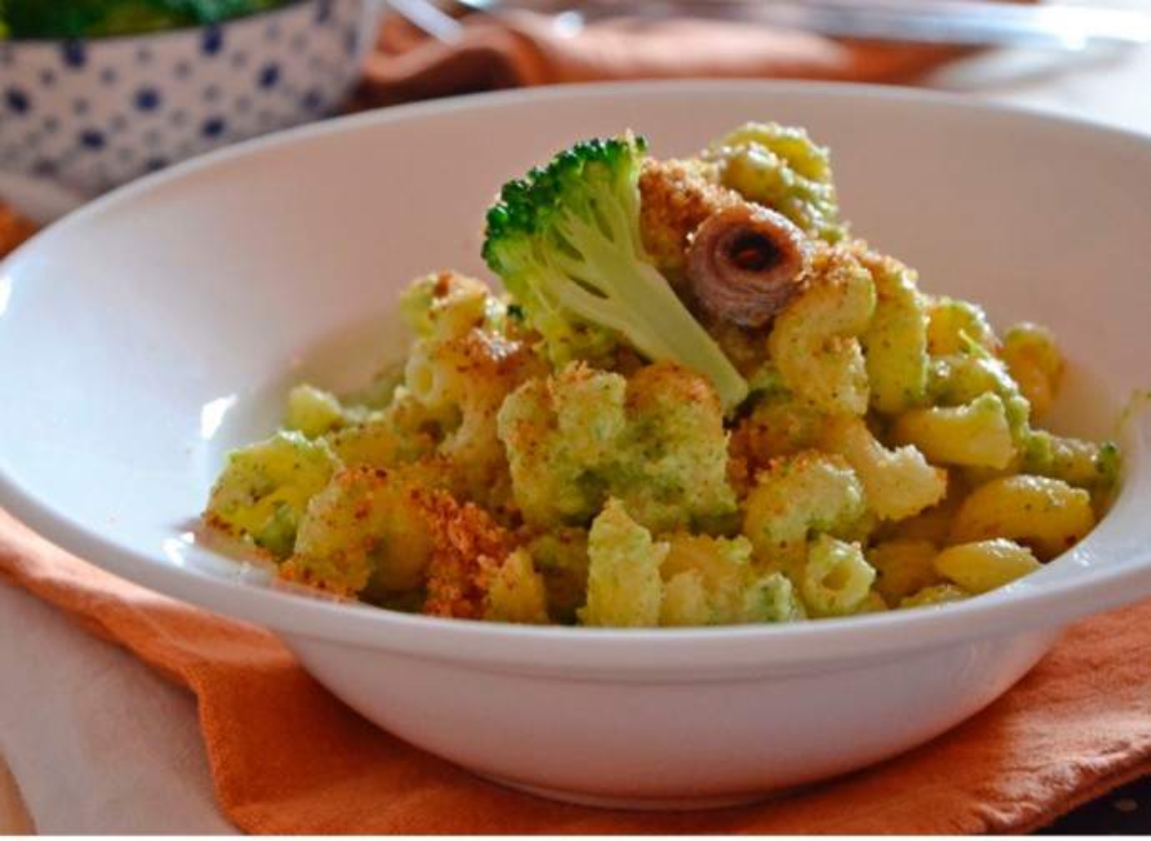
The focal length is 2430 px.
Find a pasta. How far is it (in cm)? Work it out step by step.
Position in the image: (673, 451)
Opposite edges: (219, 478), (1113, 444)
Size in pixels = √((1113 − 219)² + (478 − 444)²) = 895 px
Actual size ≈ 16.5 cm
Distance = focal length × actual size / size in pixels = 2430 × 16.5 / 895 = 44.8 cm
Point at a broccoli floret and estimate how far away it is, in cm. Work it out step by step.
Position in the image: (596, 264)
Opposite edges: (526, 177), (726, 411)
Size in pixels = √((726 − 526)² + (411 − 177)²) = 308 px
Actual size ≈ 5.7 cm
Distance = focal length × actual size / size in pixels = 2430 × 5.7 / 308 = 45.0 cm
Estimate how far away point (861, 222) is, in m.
0.582
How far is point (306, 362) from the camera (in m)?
0.557
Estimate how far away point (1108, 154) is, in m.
0.544
